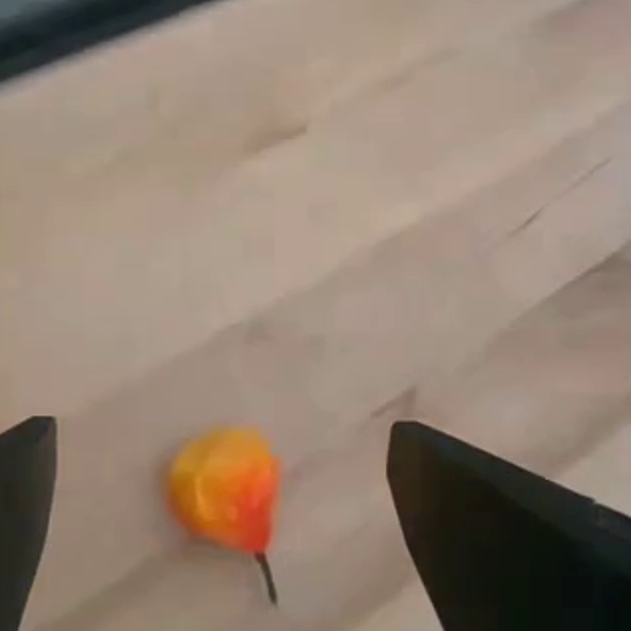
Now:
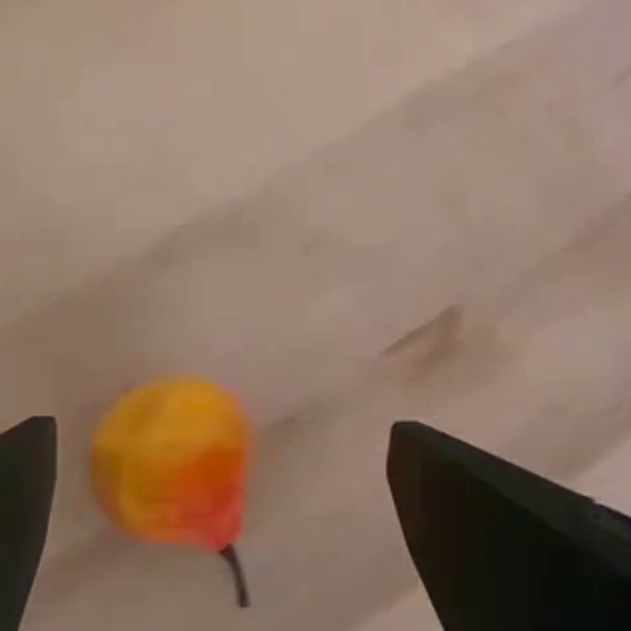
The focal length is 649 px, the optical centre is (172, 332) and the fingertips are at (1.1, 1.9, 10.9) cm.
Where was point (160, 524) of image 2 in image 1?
[219, 524]
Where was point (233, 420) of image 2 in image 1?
[268, 453]
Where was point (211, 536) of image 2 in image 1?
[252, 544]
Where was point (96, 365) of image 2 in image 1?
[170, 419]
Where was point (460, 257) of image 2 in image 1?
[413, 353]
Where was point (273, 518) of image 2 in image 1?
[293, 535]
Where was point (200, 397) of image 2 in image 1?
[245, 435]
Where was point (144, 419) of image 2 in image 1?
[207, 451]
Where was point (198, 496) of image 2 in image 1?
[244, 510]
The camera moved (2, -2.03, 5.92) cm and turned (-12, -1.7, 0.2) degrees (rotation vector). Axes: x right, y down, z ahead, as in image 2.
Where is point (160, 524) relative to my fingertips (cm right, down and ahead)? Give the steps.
Same point in image 1: (219, 524)
Lens distortion: small
With the camera's turn undone = (219, 524) rotated by (12, 1.7, -0.2) degrees = (237, 383)
Parallax in y = 383 − 524 = -141 px
Pixels from centre = 383 − 332 = 51 px
Depth = (focal length × move down − pixels from centre × move ahead) ÷ parallax = (649 × (-2.03) − 51 × 5.92) ÷ (-141) = (-1317.47 − 301.92) ÷ (-141) = -1619.39 ÷ (-141) = 11.5 cm
Right of the camera = (x − centre x) × depth ÷ focal length = (160 − 172) × 11.5 ÷ 649 = -0.2 cm
Down from the camera = (y − centre y) × depth ÷ focal length = (524 − 332) × 11.5 ÷ 649 = 3.4 cm
Offset = (right, down, depth) − fingertips = (-0.2, 3.4, 11.5) − (1.1, 1.9, 10.9) = (-1.3, 1.5, 0.6) cm
Between the fingers? maybe
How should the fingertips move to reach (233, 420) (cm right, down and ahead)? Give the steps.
Same point in image 1: (268, 453)
Lens distortion: small
With the camera's turn undone = (268, 453) rotated by (12, 1.7, -0.2) degrees = (286, 316)
Parallax in y = 316 − 420 = -104 px
Pixels from centre = 316 − 332 = -16 px
Depth = (focal length × move down − pixels from centre × move ahead) ÷ parallax = (649 × (-2.03) − (-16) × 5.92) ÷ (-104) = (-1317.47 − (-94.72)) ÷ (-104) = -1222.75 ÷ (-104) = 11.8 cm
Right of the camera = (x − centre x) × depth ÷ focal length = (233 − 172) × 11.8 ÷ 649 = 1.1 cm
Down from the camera = (y − centre y) × depth ÷ focal length = (420 − 332) × 11.8 ÷ 649 = 1.6 cm
Offset = (right, down, depth) − fingertips = (1.1, 1.6, 11.8) − (1.1, 1.9, 10.9) = (0.0, -0.3, 0.9) cm
Between the fingers? maybe
